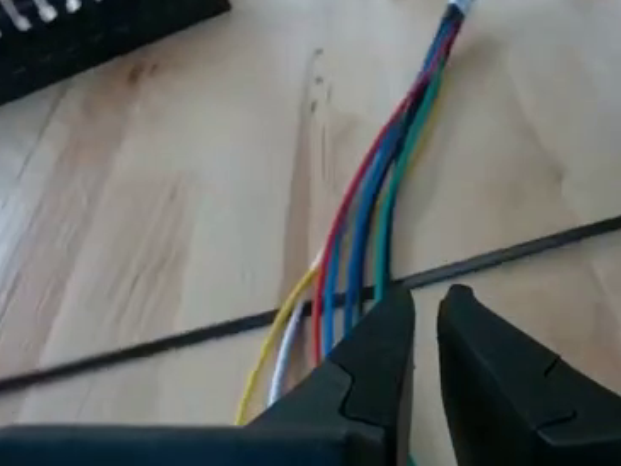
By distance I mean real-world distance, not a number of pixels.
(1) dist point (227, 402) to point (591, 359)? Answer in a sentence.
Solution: Taking depth into account, point (227, 402) and point (591, 359) are 4.1 inches apart.
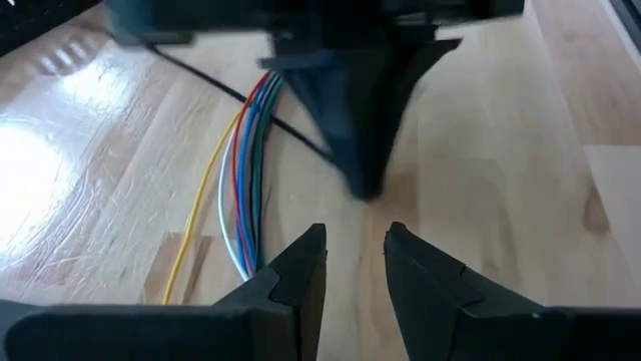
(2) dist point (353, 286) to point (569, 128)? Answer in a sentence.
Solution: Taking depth into account, point (353, 286) and point (569, 128) are 6.0 inches apart.
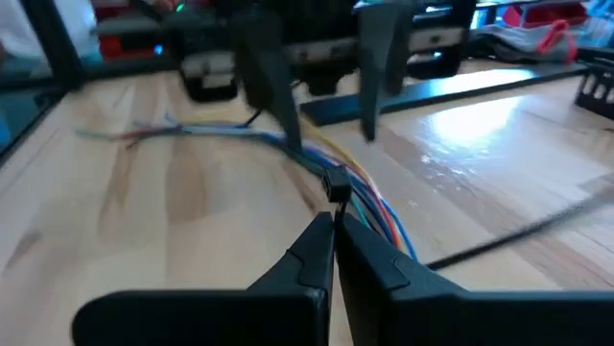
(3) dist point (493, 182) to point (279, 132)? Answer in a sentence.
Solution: Taking depth into account, point (493, 182) and point (279, 132) are 7.5 inches apart.
